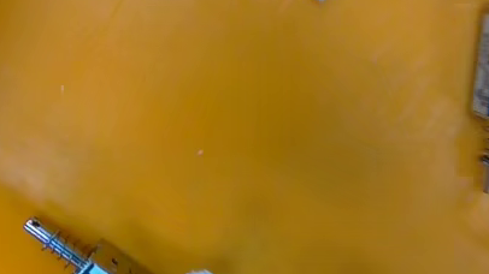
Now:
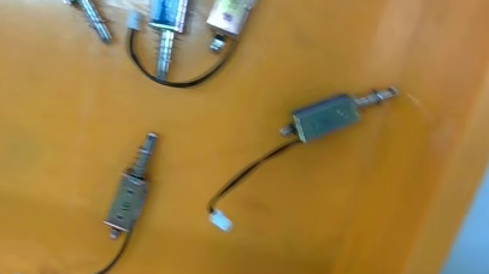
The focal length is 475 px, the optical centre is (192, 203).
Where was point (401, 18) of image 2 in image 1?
out of view
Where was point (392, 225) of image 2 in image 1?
out of view
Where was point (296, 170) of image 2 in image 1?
out of view
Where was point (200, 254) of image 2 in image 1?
out of view
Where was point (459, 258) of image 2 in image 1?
out of view
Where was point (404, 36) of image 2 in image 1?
out of view
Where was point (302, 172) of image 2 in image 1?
out of view
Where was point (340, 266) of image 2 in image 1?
out of view
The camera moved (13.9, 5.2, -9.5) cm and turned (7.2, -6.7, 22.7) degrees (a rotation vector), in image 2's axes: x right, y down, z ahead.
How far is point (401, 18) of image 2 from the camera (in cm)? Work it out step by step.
Same point in image 1: out of view, so can't triangulate
Depth: about 22.3 cm
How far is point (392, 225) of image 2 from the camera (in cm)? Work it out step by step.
Same point in image 1: out of view, so can't triangulate
Depth: about 21.5 cm
